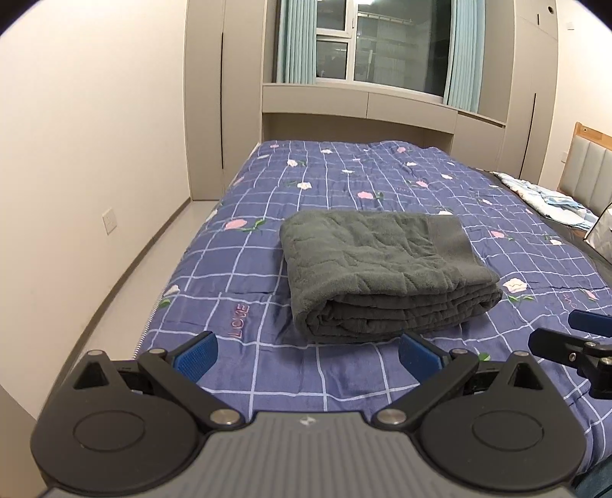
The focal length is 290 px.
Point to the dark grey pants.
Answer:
[598, 479]

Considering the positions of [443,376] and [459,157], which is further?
[459,157]

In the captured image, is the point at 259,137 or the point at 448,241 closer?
the point at 448,241

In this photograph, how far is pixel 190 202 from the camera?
1972 millimetres

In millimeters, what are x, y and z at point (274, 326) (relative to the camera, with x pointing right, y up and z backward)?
(-41, -73, -329)

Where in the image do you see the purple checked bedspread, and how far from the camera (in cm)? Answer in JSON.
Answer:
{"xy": [249, 268], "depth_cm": 41.8}

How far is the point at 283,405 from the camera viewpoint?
0.768 feet

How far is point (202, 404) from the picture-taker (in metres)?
0.064

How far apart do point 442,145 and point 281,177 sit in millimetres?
1622

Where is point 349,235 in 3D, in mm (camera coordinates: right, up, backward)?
(51, 38, -359)

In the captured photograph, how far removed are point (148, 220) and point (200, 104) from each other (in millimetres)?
882

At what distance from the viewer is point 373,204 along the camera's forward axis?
66.7cm

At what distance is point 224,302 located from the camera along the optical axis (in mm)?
359

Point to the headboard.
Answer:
[589, 172]

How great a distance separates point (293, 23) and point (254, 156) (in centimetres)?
153.7

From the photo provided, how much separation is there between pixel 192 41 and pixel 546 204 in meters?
2.289

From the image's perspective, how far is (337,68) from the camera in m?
2.024

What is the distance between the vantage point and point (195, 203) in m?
1.966

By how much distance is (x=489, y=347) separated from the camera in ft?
1.002

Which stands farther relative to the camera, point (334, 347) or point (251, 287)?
point (251, 287)
